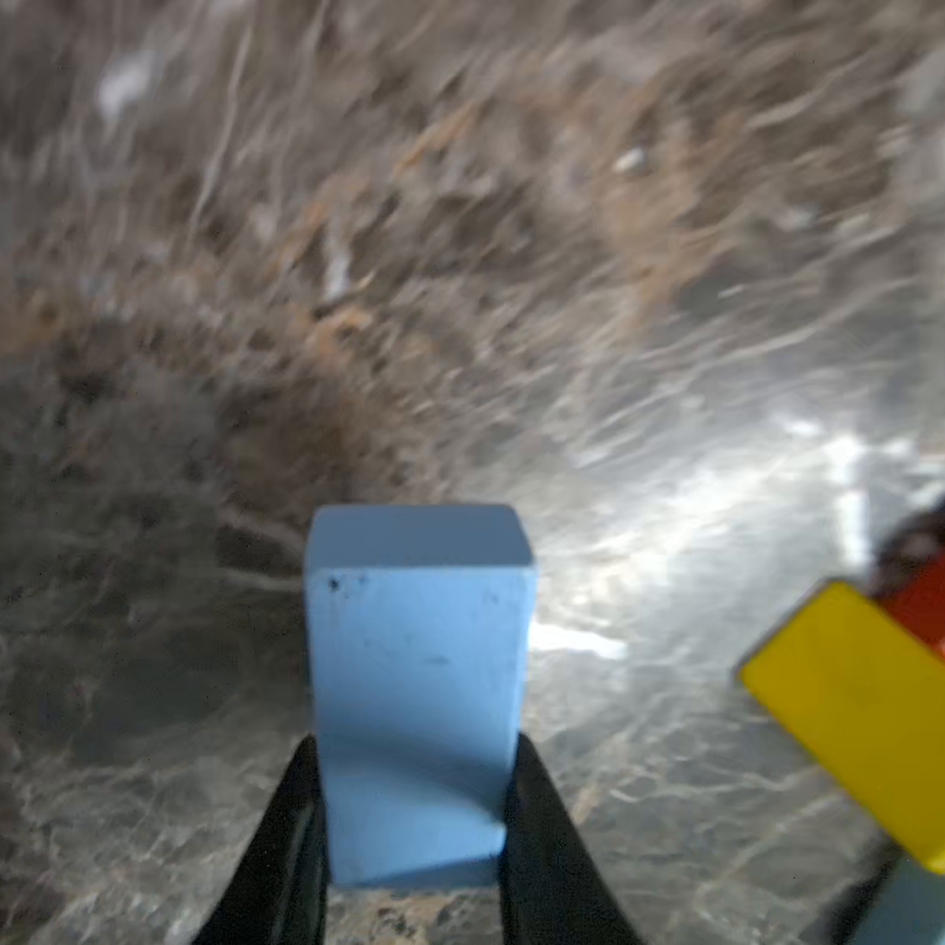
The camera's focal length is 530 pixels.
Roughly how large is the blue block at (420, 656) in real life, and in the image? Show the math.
Real span ≈ 5.9 cm
Opposite edges: (420, 506), (420, 887)
Apparent span = 887 - 506 = 381 px
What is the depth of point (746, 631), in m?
0.114
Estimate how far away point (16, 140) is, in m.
0.081
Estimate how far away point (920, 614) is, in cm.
10.8
